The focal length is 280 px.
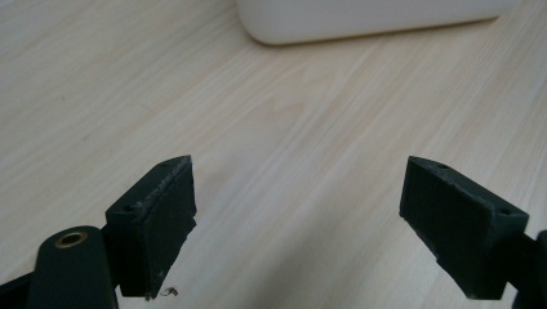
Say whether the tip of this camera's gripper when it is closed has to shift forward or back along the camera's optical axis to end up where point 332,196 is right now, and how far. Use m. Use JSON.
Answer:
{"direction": "forward", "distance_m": 0.064}

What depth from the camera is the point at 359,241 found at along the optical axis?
0.537ft

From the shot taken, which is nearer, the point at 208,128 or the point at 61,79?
the point at 208,128

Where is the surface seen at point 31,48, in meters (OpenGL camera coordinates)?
(-0.234, 0.103, -0.269)

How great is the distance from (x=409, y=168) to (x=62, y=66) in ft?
0.986

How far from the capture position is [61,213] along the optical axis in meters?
0.184

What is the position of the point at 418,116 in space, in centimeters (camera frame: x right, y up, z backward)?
(10.6, 2.8, -20.3)

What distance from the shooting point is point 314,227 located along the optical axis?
169 millimetres

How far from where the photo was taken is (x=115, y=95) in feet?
0.762

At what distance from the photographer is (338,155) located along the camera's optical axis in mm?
192

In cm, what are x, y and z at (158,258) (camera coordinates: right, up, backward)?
(-3.0, -2.7, -7.2)

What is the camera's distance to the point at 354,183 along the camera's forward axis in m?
0.181

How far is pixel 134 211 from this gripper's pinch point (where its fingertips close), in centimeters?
6.4

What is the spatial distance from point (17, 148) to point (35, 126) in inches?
0.82

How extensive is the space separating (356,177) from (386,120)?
0.052 meters

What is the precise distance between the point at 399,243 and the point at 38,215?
23.1 cm

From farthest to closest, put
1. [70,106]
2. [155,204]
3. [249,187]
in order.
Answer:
[70,106]
[249,187]
[155,204]

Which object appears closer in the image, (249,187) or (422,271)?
(422,271)

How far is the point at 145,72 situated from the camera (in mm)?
243

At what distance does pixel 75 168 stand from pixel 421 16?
0.294 metres

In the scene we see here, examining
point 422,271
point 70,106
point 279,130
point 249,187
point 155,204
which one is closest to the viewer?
point 155,204

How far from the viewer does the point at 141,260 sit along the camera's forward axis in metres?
0.067

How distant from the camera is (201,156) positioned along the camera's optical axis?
0.651 feet

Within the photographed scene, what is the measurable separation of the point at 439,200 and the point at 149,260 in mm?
81

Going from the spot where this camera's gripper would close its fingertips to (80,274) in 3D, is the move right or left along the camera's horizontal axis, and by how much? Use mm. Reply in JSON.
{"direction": "left", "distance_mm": 46}

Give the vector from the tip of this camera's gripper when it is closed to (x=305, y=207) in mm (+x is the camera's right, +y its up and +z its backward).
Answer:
(10, -26, -62)

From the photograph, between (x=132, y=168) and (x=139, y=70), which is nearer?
(x=132, y=168)
